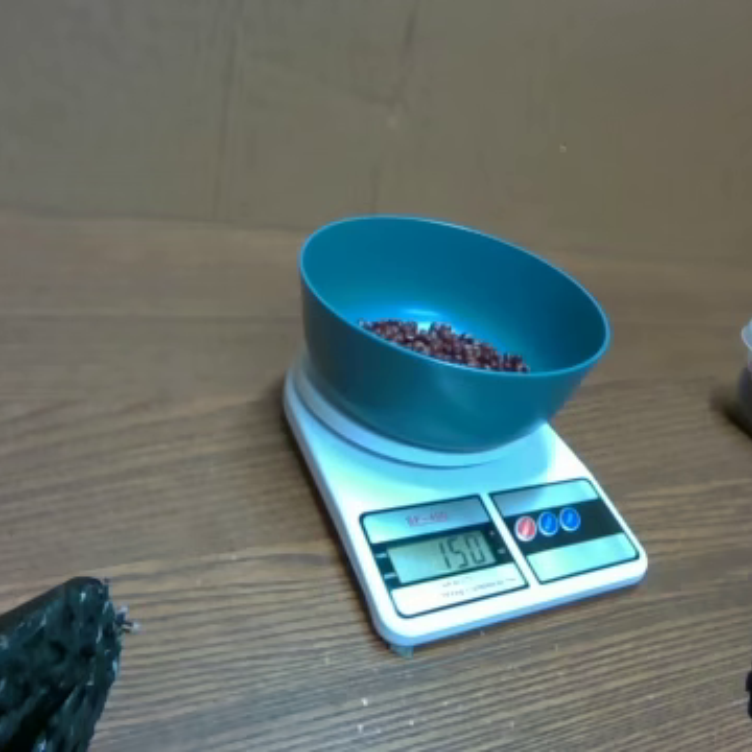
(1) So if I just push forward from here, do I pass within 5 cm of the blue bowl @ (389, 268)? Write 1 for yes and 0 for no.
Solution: 0
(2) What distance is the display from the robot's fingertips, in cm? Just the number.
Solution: 22.4
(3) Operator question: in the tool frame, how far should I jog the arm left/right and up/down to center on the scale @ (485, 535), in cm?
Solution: 1.8 to the right, 14.4 down
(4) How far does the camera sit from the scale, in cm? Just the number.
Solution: 33.3
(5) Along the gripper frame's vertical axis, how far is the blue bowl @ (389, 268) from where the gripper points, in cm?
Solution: 5.3 down
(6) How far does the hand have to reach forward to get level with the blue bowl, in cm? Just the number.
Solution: 34.0
